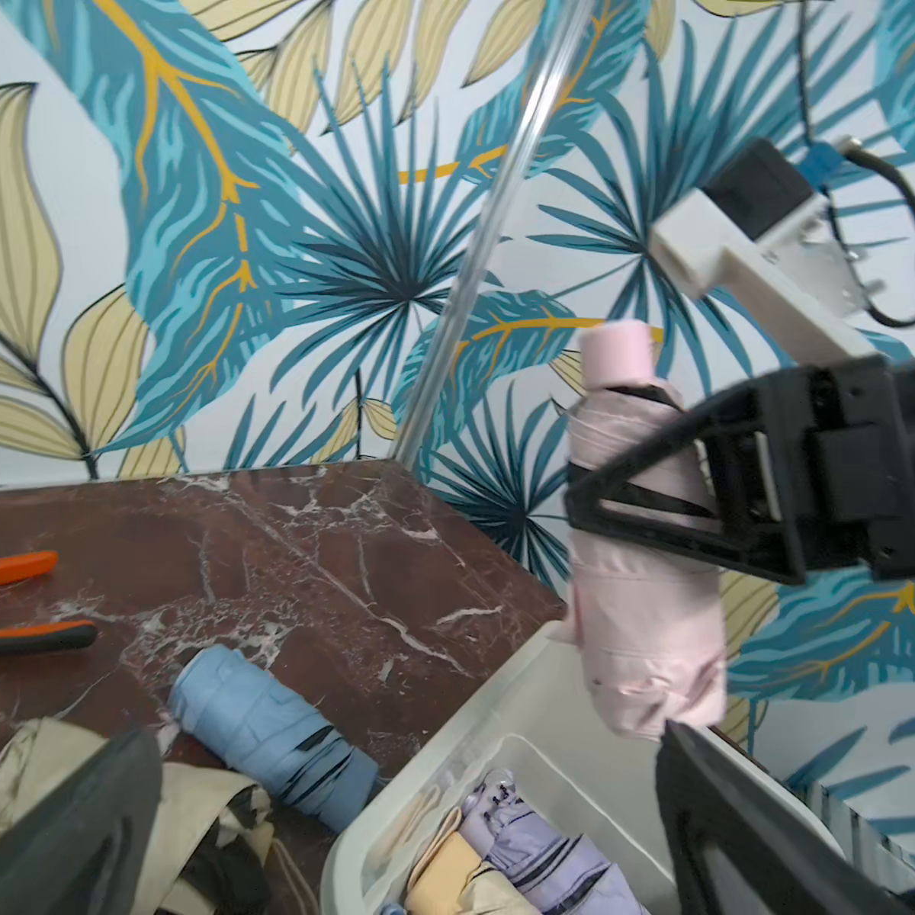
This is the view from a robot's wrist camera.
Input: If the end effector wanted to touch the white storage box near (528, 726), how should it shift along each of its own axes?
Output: right: 10.6 cm, then down: 29.5 cm, then forward: 22.5 cm
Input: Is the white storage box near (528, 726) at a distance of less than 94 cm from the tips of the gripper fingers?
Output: yes
